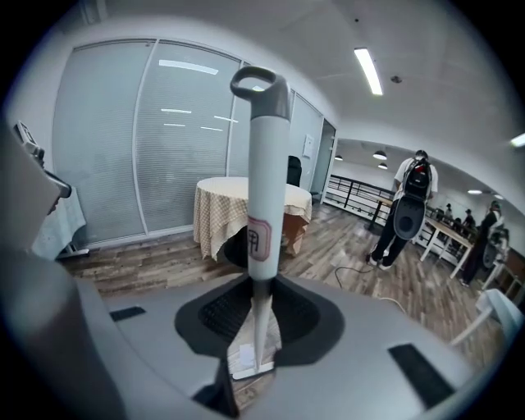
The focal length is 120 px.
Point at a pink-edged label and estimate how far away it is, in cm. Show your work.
Pixel: (258, 239)
Endpoints: (248, 239), (271, 239)
Span in the image = 271 − 248 = 23 px
True span ≈ 1.6 cm
Depth = focal length × true span / span in the image = 120 × 1.6 / 23 = 8.3 cm
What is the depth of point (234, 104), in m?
1.242
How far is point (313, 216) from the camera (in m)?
2.605
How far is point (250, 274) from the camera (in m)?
0.094
